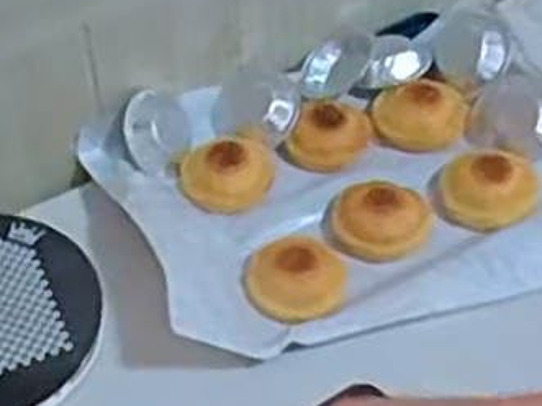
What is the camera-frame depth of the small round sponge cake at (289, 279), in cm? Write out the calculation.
Edges: (242, 278), (349, 277)
Physical size parallel to the image plane ~ 7.1 cm
Size in the image = sqrt((349 - 242)**2 + (278 - 277)**2) = 107 px
Focal length ~ 1150 px
Depth = focal length * physical size / size in the image = 1150 * 7.1 / 107 = 76.3 cm
